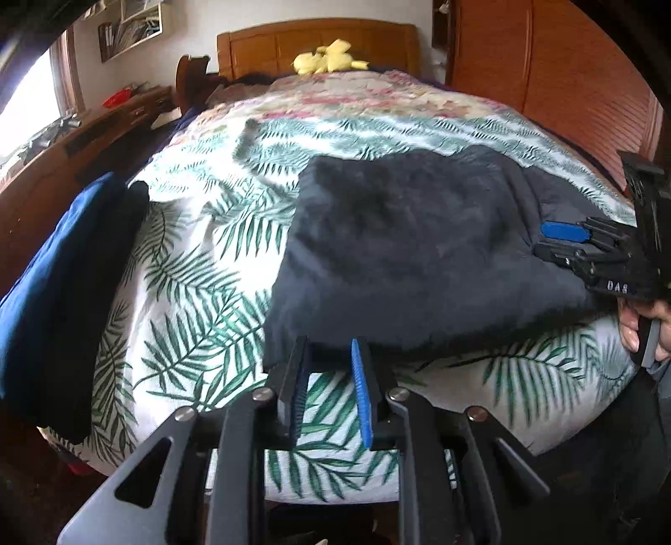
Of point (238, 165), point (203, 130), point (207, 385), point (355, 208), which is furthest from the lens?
point (203, 130)

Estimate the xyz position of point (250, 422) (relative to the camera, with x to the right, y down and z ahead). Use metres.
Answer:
(-0.023, 0.041, 0.063)

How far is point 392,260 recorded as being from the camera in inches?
6.46

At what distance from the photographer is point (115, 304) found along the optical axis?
0.200 m

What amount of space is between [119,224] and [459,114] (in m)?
0.983

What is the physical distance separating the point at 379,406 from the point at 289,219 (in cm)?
22.2

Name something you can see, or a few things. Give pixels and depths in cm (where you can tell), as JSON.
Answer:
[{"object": "wooden headboard", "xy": [319, 42]}, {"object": "palm-leaf cover", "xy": [189, 268], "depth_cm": 22.3}, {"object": "large dark grey garment", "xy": [420, 247], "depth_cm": 17.5}, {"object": "yellow plush toy", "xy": [327, 61], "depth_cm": 120.5}]

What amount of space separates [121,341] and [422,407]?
23.9 cm

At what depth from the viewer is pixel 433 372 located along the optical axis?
0.150 metres

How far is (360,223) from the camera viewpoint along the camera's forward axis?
0.190m

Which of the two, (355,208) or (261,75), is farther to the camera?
(261,75)

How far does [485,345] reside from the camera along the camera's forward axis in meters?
0.138

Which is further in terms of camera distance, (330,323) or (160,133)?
(160,133)

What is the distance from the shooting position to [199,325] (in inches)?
7.10

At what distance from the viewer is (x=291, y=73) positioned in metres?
1.294

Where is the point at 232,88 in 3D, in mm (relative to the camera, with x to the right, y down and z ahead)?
(-591, -1122, 1128)

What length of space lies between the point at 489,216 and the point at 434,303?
123 mm

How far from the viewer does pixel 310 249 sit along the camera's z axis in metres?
0.168
